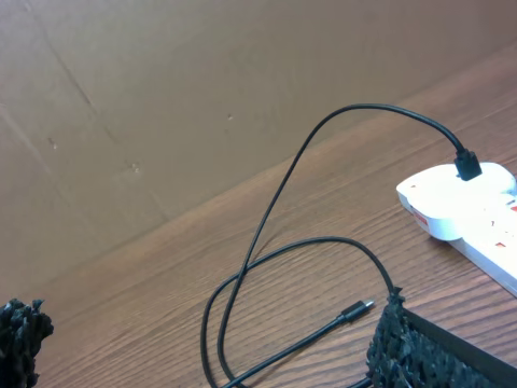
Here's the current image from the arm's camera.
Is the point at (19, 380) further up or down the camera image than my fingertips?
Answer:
down
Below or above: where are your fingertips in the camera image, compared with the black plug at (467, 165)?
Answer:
below
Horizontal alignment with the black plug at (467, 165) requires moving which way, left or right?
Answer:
right
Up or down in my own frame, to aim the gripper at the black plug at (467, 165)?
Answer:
down
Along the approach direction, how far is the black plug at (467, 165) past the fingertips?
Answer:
18.3 cm
